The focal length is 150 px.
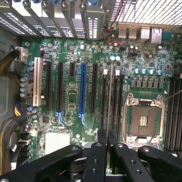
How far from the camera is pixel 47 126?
0.278m

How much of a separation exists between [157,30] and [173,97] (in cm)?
12.4

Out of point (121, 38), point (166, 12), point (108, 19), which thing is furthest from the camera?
point (121, 38)

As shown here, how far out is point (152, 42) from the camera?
9.53 inches

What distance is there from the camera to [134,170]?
0.250 feet

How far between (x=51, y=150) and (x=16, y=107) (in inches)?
3.98

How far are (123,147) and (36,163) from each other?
0.200 feet

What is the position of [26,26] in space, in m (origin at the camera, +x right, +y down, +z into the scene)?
(-0.094, -0.094, 0.220)

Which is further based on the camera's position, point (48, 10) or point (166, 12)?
point (166, 12)

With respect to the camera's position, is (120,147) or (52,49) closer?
(120,147)

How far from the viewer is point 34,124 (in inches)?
10.94

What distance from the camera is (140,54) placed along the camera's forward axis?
27.0 centimetres

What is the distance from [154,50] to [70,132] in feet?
0.705

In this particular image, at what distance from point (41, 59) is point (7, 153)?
6.10 inches

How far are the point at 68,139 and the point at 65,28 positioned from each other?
190mm

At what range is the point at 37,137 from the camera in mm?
279

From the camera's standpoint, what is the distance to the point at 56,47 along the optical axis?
0.886 feet

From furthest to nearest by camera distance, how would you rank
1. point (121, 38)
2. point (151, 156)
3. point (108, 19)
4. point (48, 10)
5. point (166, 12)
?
point (121, 38) → point (108, 19) → point (166, 12) → point (48, 10) → point (151, 156)

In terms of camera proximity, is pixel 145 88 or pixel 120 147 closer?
pixel 120 147

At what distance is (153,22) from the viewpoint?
223 mm

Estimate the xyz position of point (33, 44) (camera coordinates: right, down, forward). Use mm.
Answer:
(-102, -83, 269)

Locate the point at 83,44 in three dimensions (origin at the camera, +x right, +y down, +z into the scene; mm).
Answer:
(-13, -84, 269)

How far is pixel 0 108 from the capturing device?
0.230 metres
